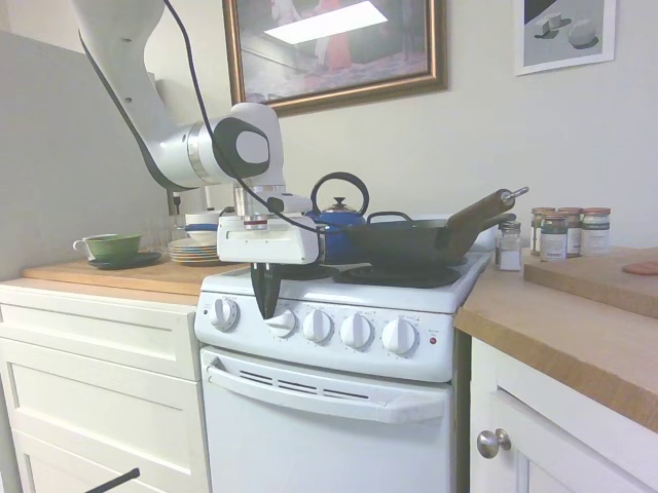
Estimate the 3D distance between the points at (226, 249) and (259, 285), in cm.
9.0
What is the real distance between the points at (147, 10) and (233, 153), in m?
0.183
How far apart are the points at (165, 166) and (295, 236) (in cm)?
21.4
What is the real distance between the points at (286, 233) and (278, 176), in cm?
9.6
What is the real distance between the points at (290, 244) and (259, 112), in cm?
20.9
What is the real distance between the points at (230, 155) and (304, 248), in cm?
17.1
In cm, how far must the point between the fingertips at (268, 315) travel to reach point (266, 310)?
1.7
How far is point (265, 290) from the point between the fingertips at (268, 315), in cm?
4.9
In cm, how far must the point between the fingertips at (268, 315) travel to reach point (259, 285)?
5.6
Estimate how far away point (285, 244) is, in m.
0.638
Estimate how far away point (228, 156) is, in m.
0.549
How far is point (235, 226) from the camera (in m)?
0.694
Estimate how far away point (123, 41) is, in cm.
47.5
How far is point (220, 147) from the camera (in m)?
0.543
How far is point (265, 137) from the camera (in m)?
0.604
